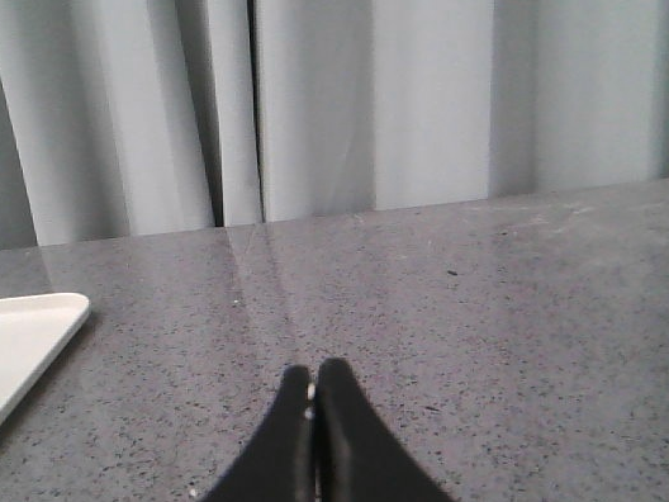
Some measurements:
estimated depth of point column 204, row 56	61.2 cm
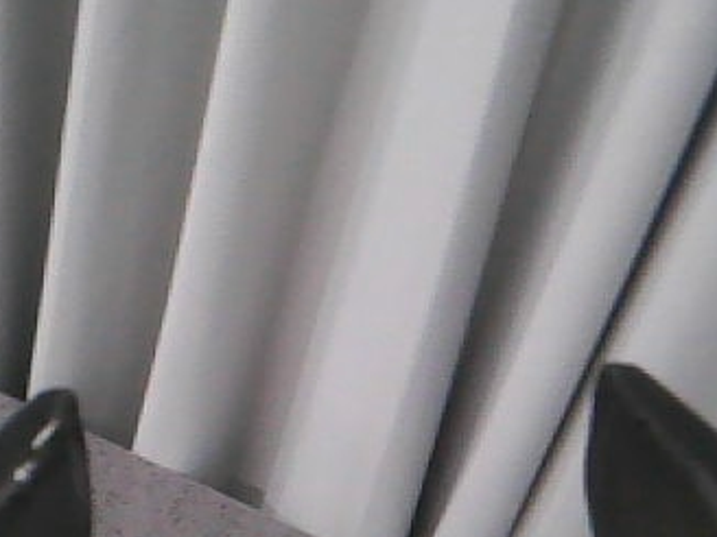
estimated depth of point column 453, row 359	62.3 cm
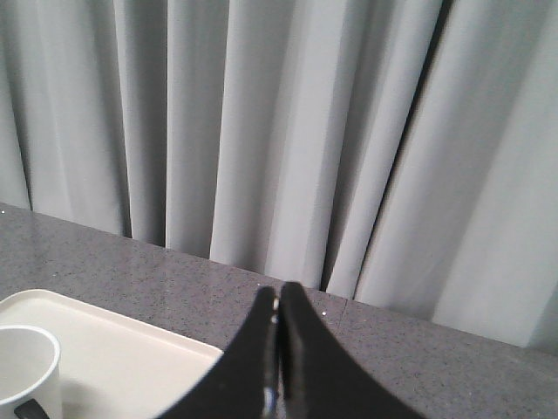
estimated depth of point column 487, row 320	61.4 cm
